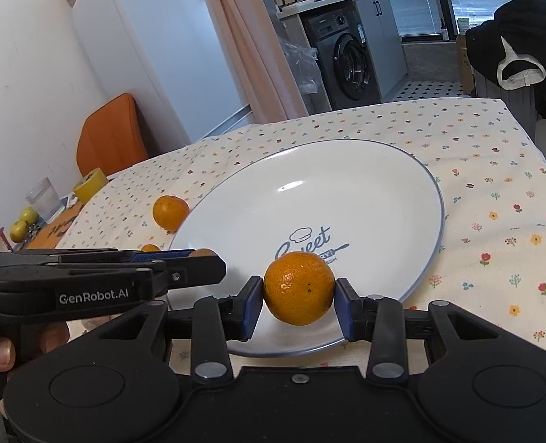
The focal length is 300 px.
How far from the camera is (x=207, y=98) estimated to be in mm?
1065

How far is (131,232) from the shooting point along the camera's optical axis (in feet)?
1.21

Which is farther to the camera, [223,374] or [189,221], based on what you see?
[189,221]

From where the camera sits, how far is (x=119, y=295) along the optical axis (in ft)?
0.40

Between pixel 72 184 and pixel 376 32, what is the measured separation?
2191mm

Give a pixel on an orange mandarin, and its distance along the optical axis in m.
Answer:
(299, 287), 0.127 m

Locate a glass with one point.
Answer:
[45, 199]

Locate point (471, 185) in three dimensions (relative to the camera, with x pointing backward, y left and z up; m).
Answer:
(-0.208, -0.162, 0.029)

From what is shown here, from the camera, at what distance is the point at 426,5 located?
71.09 inches

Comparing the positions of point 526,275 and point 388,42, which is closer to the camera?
point 526,275

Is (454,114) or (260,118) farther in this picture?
(260,118)

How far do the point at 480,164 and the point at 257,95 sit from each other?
111.2 centimetres

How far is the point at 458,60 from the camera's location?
1.82m

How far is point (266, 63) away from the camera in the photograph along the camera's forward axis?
113.4 centimetres

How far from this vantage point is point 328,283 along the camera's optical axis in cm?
13.1

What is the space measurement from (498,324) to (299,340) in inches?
4.44

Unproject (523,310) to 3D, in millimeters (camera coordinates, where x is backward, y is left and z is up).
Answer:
(-122, -142, -54)

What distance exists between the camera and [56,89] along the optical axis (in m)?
1.04

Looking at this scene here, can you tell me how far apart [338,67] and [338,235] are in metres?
1.63
